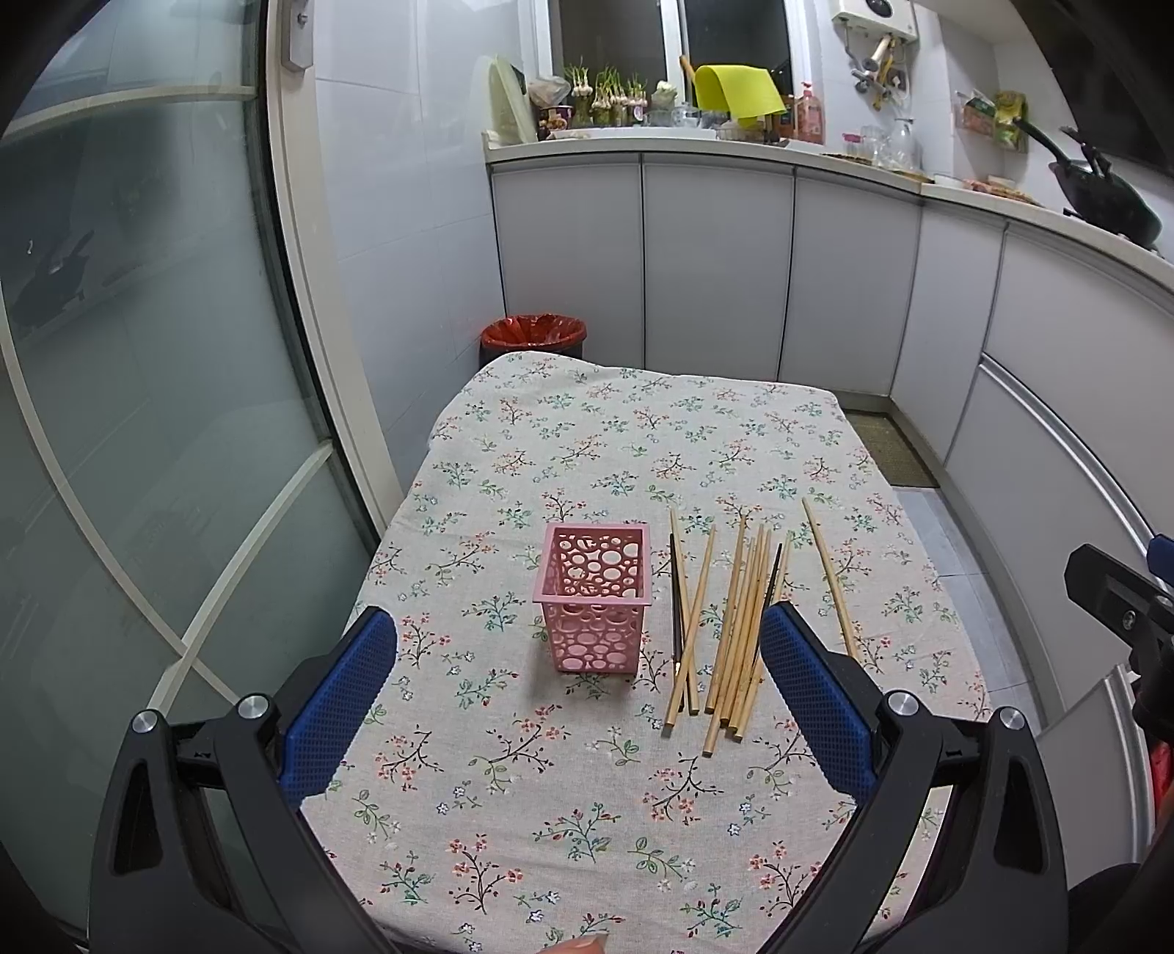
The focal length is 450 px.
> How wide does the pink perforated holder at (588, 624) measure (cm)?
7.6 cm
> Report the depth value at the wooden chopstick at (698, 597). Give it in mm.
395 mm
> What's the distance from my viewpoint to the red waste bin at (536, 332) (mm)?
1148 mm
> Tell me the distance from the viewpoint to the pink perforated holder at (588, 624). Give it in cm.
30.1 cm
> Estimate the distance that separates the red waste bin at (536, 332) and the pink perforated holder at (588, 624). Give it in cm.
99.0 cm
